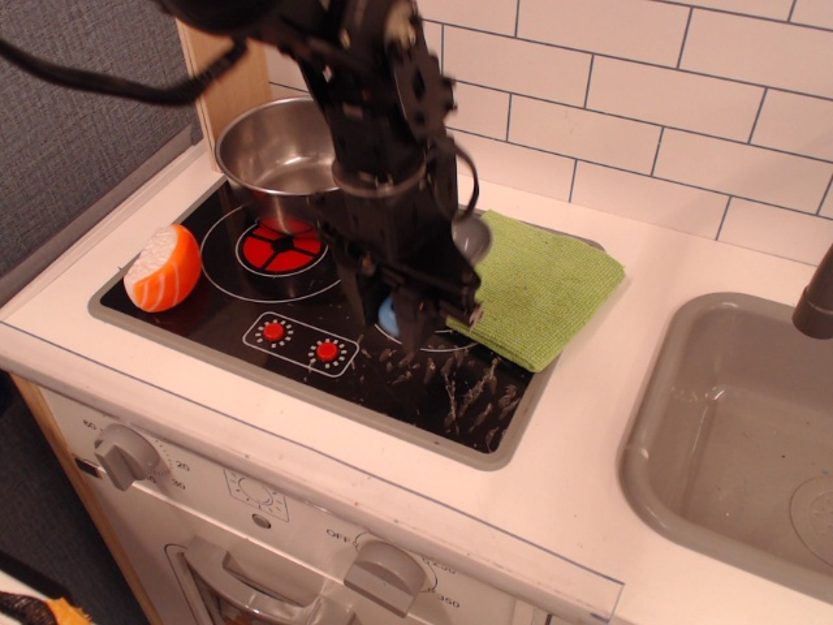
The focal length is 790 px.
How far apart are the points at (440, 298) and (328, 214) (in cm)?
7.0
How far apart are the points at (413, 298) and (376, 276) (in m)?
0.048
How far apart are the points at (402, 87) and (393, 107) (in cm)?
1.6
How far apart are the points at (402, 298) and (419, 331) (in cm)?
2.2
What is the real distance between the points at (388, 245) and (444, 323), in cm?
7.2
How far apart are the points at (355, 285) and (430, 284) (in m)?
0.048
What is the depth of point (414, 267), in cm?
35.6
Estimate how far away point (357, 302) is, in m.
0.410
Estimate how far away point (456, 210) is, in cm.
37.8
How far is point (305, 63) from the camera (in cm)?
30.0
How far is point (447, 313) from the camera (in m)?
0.371
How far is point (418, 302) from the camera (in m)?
0.365
